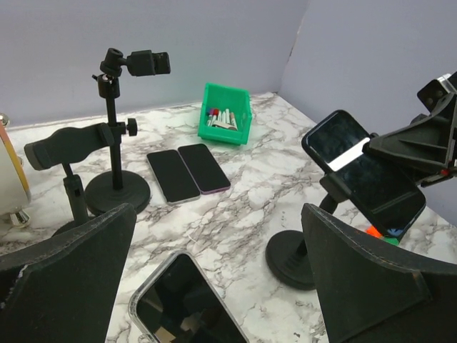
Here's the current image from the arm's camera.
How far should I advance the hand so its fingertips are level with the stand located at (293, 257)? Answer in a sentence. Along where the gripper points, the separation between its tips and the stand located at (293, 257) is 4.4 in.
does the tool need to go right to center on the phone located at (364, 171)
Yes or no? yes
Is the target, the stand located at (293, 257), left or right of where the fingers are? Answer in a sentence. Compared with the jaws, the stand located at (293, 257) is off to the right.
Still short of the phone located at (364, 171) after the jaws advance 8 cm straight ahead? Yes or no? yes
